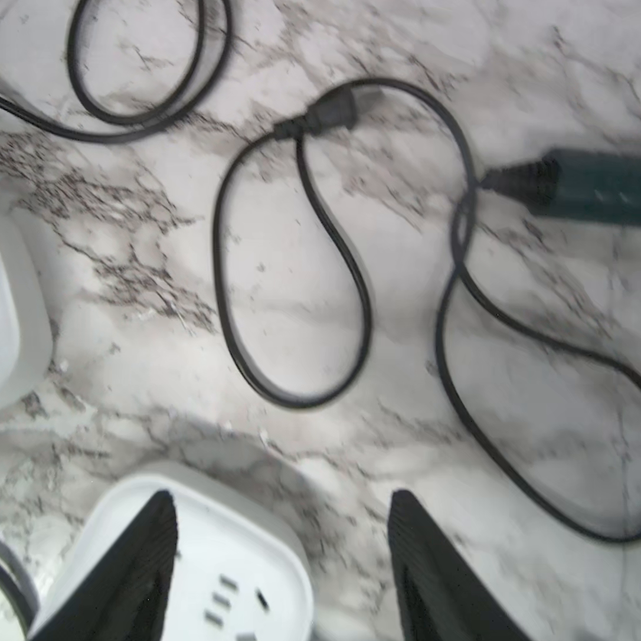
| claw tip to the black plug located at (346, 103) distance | 194 mm. |
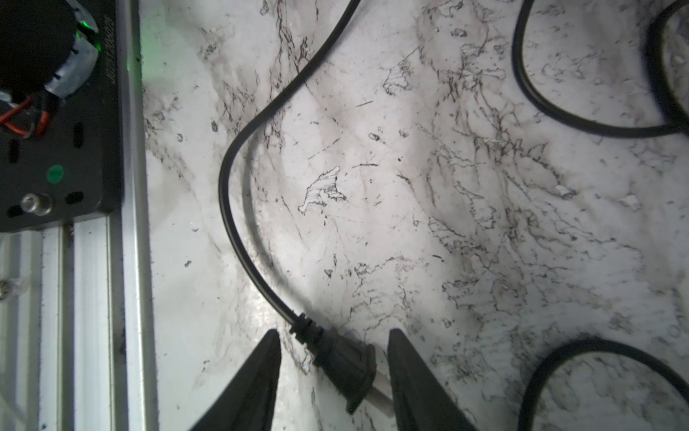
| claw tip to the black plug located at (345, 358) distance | 15 mm. |
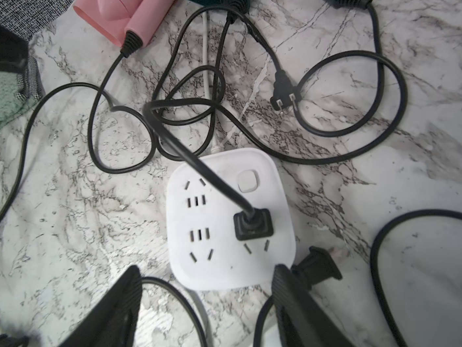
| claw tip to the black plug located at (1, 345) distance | 229 mm. |
